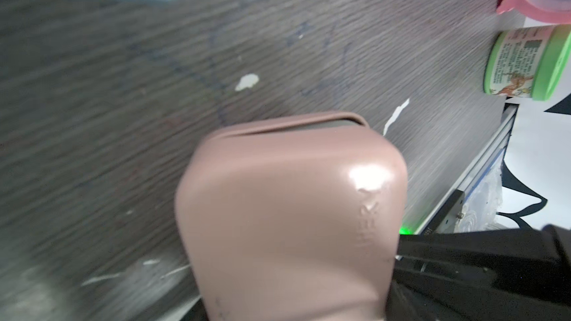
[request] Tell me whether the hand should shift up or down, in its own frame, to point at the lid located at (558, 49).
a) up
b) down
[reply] a
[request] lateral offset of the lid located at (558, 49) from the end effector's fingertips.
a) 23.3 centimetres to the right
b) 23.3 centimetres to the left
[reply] a
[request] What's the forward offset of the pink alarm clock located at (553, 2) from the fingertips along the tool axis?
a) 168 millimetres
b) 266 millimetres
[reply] a
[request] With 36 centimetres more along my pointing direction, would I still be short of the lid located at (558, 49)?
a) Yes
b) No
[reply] b
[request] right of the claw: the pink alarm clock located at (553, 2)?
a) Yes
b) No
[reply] a
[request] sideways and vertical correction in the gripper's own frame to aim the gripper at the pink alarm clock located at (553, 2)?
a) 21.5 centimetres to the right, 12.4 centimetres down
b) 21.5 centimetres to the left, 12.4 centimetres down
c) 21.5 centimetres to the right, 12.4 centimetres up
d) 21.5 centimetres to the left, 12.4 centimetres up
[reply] c
